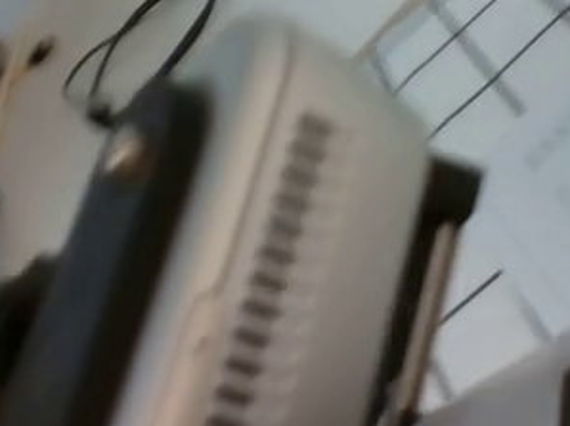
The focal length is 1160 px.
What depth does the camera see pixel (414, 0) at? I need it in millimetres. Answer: 533 mm.
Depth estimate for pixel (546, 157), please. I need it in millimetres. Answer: 385 mm.
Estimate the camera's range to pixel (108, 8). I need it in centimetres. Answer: 87.8 cm.
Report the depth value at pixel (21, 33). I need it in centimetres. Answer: 101.6 cm.
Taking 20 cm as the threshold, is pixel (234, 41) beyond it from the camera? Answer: No.
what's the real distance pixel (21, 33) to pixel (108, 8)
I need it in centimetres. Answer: 16.7 cm.
